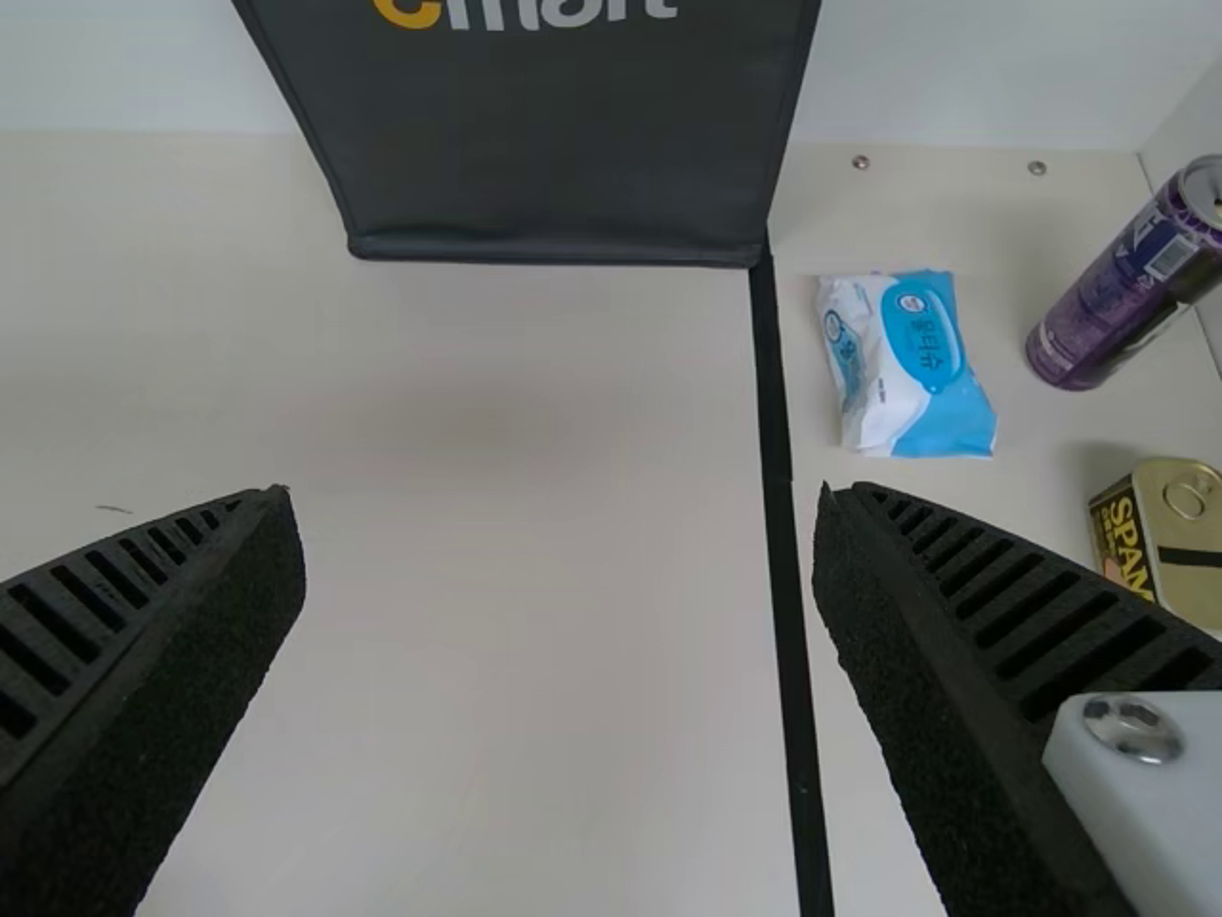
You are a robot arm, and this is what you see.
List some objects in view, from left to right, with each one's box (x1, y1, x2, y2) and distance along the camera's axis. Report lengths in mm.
black emart bag: [235, 0, 819, 266], 447 mm
blue white wipes packet: [817, 271, 997, 457], 441 mm
purple beverage can: [1025, 155, 1222, 390], 393 mm
yellow spam can: [1088, 458, 1222, 638], 409 mm

